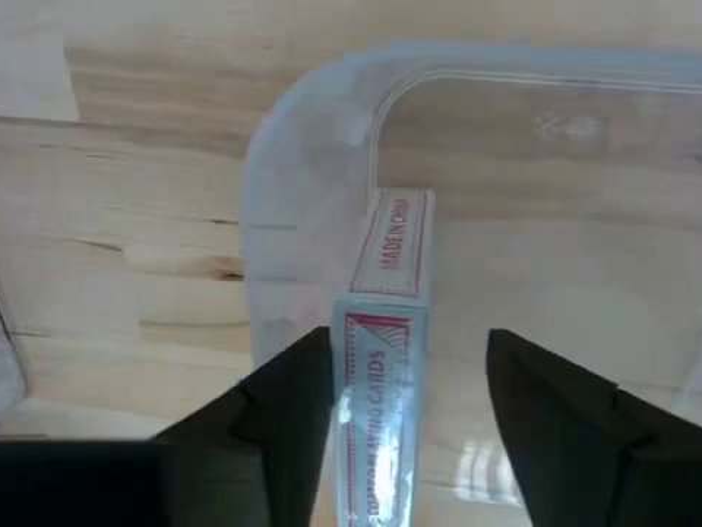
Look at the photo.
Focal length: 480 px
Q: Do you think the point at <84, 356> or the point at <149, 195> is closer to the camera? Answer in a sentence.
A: From the camera's viewpoint, the closer of the point at <84, 356> and the point at <149, 195> is the point at <149, 195>.
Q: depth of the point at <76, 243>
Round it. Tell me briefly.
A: The point at <76, 243> sits 18 cm from the camera.
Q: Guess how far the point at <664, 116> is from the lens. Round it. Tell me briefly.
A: The point at <664, 116> sits 13 cm from the camera.
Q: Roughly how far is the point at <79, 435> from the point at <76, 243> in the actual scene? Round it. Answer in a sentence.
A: The distance of the point at <79, 435> from the point at <76, 243> is about 11 cm.
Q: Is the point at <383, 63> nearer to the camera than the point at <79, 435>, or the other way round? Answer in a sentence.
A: From the camera's viewpoint, the closer of the point at <79, 435> and the point at <383, 63> is the point at <383, 63>.
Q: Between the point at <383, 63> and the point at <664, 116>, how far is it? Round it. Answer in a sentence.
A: The estimated distance from the point at <383, 63> to the point at <664, 116> is 8 cm.
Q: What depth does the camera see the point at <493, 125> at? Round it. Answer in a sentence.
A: The camera's distance to the point at <493, 125> comes out to 14 cm.
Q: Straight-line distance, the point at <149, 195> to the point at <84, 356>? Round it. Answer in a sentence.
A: The point at <84, 356> lies at a distance from the point at <149, 195> of about 9 cm.
